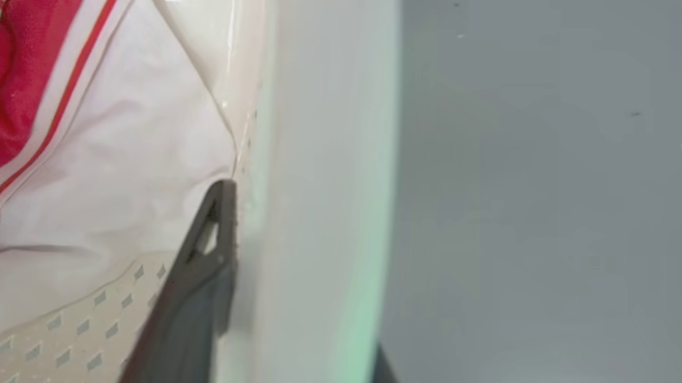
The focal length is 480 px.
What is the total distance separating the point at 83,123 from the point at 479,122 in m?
0.173

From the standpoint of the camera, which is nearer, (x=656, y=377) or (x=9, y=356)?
(x=9, y=356)

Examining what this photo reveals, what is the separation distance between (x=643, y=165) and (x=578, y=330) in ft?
0.277

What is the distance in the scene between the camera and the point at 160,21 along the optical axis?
0.194m

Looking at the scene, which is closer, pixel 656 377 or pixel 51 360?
pixel 51 360

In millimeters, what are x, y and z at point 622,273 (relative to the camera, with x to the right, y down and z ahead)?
(129, 38, 249)

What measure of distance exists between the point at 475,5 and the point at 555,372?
18.3cm

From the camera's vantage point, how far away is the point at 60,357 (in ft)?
0.545

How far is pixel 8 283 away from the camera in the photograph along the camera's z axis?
0.176m

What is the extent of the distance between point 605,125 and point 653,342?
11.5 cm

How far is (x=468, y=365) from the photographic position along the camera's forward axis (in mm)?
256

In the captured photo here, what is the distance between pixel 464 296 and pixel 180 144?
0.151 m

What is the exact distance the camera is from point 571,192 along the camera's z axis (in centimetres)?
23.4

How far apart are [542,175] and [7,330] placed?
0.773 feet

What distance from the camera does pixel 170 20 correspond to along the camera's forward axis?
0.657 ft

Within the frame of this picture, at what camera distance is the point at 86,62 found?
0.186 m

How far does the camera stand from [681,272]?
0.822ft

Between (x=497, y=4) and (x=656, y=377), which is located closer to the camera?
(x=497, y=4)

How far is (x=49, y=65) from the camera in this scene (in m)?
0.181

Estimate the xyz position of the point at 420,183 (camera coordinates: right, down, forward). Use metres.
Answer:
(0.035, -0.004, 0.228)

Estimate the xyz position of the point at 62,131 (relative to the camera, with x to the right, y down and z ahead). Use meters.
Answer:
(-0.121, -0.026, 0.189)
